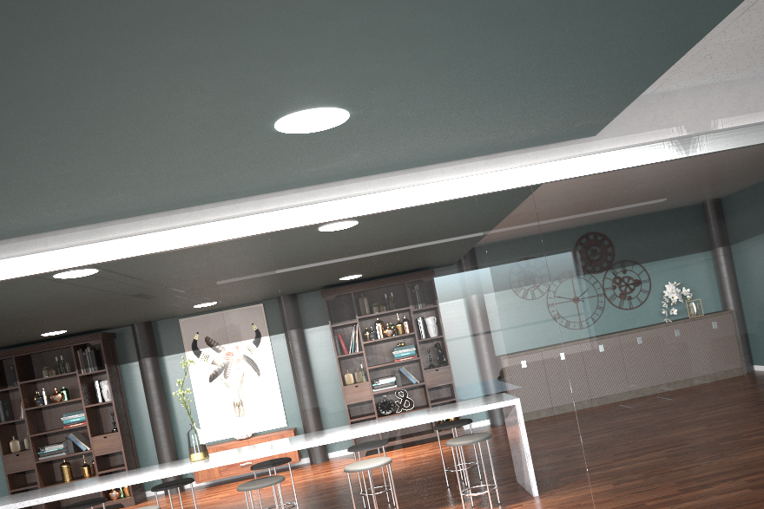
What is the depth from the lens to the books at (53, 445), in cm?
874.6
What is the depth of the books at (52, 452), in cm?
874.5
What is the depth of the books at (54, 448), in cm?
874.7
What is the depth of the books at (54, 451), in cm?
874.5
